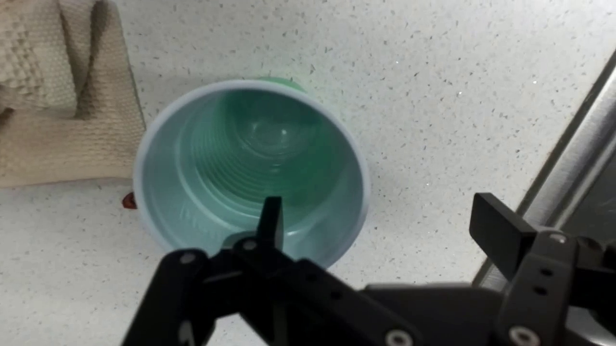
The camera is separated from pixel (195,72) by 23.5 centimeters.
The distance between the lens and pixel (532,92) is 24.1 centimeters.
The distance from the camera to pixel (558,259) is 10.0 centimeters.
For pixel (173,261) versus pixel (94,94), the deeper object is pixel (94,94).
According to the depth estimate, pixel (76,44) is 21.1 centimeters from the camera.
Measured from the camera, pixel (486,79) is 23.7 centimeters away.
